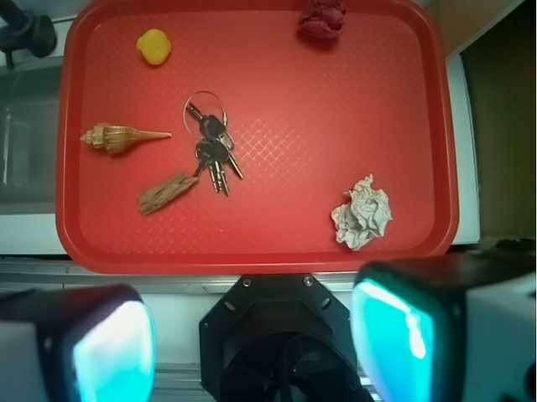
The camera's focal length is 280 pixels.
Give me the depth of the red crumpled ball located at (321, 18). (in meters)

around 0.263 m

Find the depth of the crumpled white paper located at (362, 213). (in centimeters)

around 26.8 cm

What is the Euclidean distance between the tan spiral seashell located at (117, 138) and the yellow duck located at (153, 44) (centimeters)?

around 10.2 cm

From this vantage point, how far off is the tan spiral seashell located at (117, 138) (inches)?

around 10.4 in

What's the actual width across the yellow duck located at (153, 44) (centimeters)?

around 3.1 cm

